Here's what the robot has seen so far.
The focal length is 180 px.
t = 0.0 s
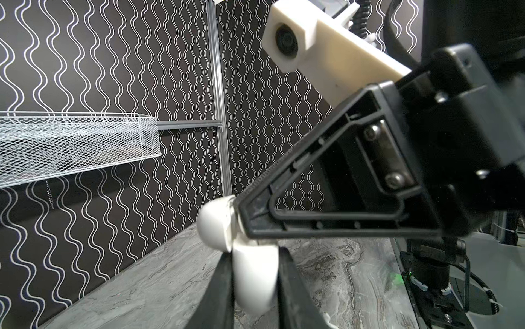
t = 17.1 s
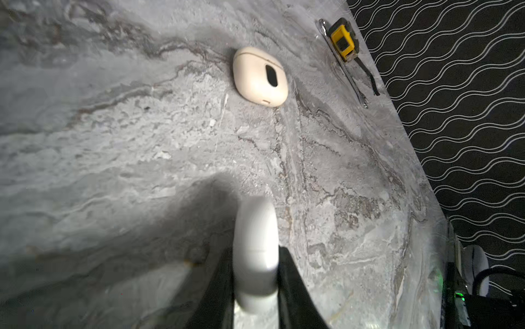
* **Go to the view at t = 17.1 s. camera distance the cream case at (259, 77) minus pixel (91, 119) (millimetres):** 58
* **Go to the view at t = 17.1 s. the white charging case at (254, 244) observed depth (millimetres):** 76
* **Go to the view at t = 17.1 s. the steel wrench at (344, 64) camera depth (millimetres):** 367
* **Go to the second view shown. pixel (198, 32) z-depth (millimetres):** 153
